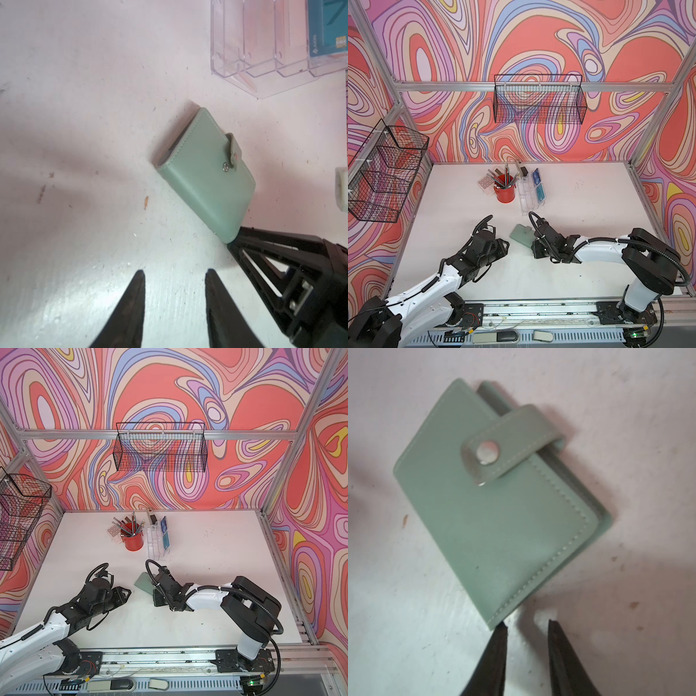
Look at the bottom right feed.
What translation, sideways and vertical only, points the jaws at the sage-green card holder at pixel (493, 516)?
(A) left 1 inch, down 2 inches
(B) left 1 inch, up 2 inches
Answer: (B)
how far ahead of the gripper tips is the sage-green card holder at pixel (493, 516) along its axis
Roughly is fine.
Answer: 1 inch.
